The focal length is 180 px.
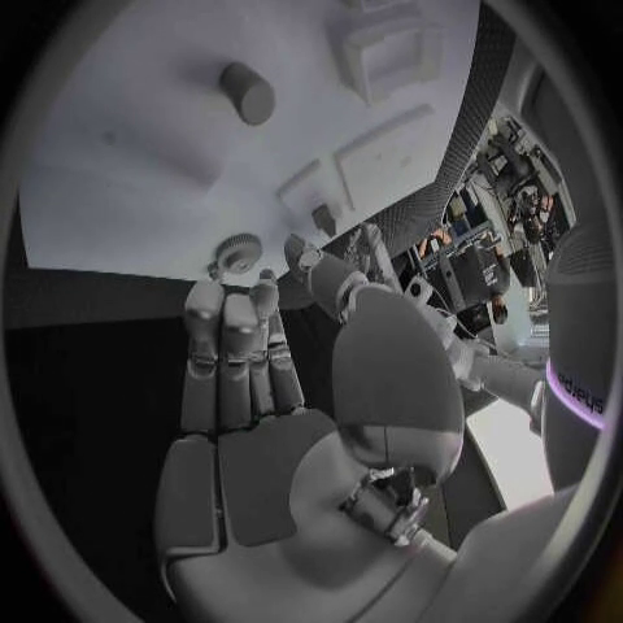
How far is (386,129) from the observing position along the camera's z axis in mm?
121

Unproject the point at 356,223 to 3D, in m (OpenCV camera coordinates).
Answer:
(0.088, -0.125, 0.292)

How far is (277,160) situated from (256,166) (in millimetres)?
18

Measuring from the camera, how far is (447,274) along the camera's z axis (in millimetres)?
1055

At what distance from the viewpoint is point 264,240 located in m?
0.22

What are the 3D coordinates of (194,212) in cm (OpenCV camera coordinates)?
(-10.2, -7.1, 12.9)

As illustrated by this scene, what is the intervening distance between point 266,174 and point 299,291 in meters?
0.39

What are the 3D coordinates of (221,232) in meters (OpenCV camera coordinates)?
(-0.094, -0.069, 0.172)

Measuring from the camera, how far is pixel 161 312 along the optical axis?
247 millimetres

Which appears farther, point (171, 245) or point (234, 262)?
point (234, 262)

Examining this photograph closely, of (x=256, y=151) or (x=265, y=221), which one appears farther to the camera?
(x=265, y=221)

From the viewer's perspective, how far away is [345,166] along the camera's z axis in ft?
0.50

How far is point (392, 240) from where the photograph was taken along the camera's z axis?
1.544 ft

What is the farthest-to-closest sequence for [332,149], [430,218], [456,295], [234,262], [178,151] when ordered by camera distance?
[456,295] > [430,218] > [234,262] > [332,149] > [178,151]

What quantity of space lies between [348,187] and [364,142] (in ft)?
0.18

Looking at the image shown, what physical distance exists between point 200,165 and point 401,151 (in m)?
0.20

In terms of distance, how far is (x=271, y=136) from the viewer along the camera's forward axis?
105 mm

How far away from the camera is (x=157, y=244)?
13.2 cm

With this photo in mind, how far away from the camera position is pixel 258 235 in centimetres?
21.0

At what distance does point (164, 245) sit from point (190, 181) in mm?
73

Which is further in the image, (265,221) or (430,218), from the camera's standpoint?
(430,218)

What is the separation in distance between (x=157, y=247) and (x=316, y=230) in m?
0.21

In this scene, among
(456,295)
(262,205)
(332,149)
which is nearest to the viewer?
(332,149)
